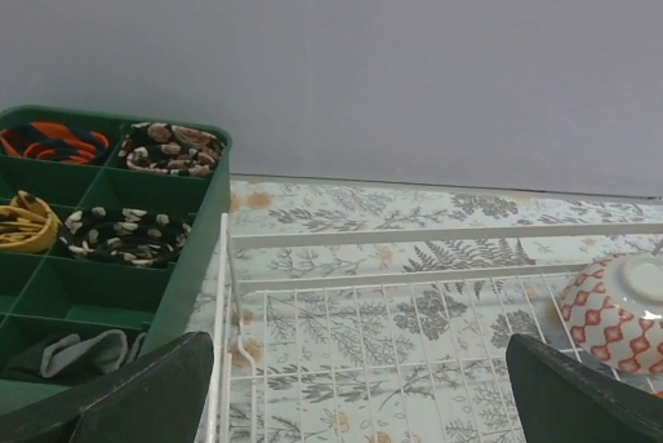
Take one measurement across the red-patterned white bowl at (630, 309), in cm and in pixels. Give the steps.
True size ~ 9.7 cm
Edges: (631, 255), (631, 372)
Apparent size = 372 - 255 = 117 px
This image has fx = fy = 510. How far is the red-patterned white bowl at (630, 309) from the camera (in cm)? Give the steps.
Distance from the camera = focal length * true size / apparent size = 510 * 9.7 / 117 = 42.3 cm
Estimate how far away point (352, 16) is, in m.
0.493
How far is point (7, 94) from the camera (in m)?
0.542
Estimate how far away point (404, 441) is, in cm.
41.1
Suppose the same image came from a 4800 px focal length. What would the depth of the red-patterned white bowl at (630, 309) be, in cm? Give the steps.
Distance from the camera = focal length * true size / apparent size = 4800 * 9.7 / 117 = 397.9 cm
